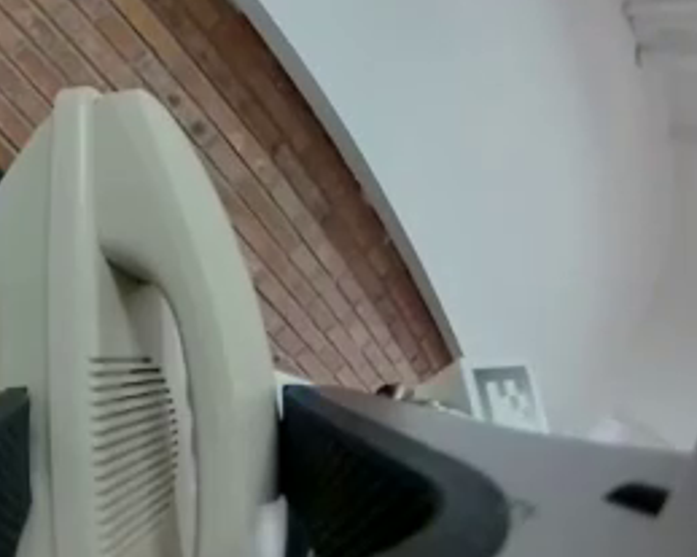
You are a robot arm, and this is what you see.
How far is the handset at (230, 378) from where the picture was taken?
8.2 centimetres
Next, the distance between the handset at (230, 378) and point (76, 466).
3.9 centimetres
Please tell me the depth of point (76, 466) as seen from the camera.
7.3 centimetres
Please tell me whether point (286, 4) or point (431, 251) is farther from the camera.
Point (431, 251)
